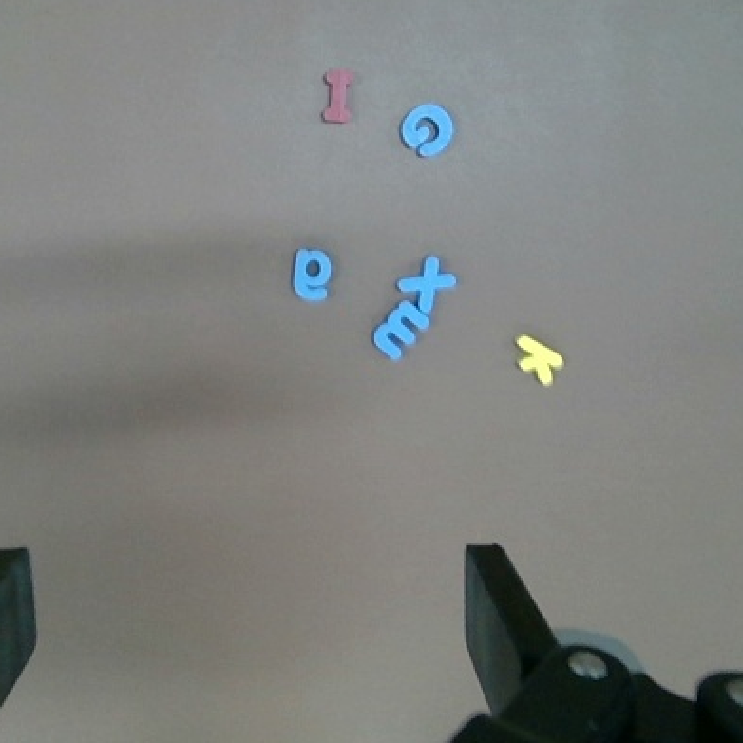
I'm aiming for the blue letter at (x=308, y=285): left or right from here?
right
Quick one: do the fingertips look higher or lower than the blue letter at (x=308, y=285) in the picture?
lower
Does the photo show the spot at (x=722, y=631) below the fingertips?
yes
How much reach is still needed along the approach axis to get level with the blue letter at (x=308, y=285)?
33.5 cm
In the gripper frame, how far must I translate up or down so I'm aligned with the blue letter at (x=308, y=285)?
2.4 cm up
